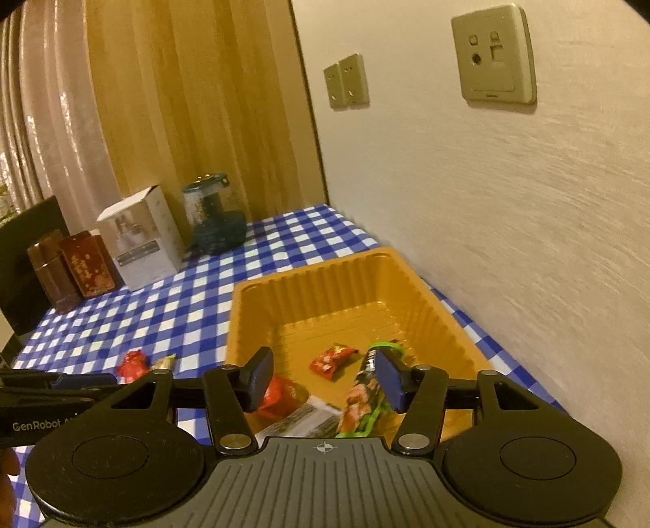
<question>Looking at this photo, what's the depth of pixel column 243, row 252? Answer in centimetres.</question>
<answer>The depth is 63.2 cm.</answer>
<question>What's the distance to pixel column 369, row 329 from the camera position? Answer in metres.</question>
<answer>The depth is 0.369 m.</answer>
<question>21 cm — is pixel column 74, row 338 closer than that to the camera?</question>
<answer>nope</answer>
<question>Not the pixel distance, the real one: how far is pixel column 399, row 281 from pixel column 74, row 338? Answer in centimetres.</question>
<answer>roughly 63.5 cm</answer>
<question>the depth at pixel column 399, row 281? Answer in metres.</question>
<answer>The camera is 0.355 m from pixel column 399, row 281.</answer>
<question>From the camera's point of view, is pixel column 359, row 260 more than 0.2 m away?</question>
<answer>yep</answer>
